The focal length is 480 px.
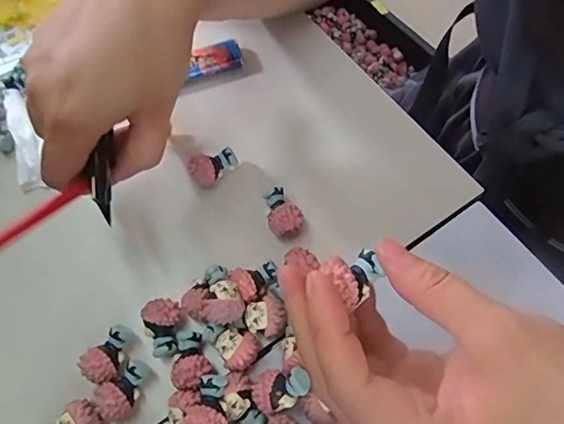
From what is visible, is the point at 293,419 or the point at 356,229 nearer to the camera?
the point at 293,419

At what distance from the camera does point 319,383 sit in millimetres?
162

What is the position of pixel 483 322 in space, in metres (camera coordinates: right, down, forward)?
(0.068, 0.037, 0.162)

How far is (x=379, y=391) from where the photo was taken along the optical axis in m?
0.152

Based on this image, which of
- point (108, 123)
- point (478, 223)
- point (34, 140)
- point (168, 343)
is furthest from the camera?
point (34, 140)

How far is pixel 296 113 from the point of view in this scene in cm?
31.7

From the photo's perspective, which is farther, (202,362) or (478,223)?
(478,223)

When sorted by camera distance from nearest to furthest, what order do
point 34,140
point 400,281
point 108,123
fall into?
point 400,281 → point 108,123 → point 34,140

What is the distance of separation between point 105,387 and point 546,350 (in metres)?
0.192

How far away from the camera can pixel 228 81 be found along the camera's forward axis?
32.8cm

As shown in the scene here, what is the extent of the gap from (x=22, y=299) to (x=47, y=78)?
0.134m

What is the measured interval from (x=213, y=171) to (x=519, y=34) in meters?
0.189

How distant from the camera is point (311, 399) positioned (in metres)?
0.224

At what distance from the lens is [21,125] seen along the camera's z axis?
12.63 inches

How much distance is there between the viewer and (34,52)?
0.219 metres

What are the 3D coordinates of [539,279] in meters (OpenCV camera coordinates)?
(0.137, 0.036, 0.257)

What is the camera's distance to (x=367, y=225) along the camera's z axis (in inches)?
11.17

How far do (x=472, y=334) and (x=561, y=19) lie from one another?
0.632 feet

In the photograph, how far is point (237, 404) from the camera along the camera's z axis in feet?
0.743

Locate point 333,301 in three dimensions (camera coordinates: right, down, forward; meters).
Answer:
(0.017, 0.029, 0.160)

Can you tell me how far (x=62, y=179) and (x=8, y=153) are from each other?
0.112 m

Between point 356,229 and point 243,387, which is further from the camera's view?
point 356,229
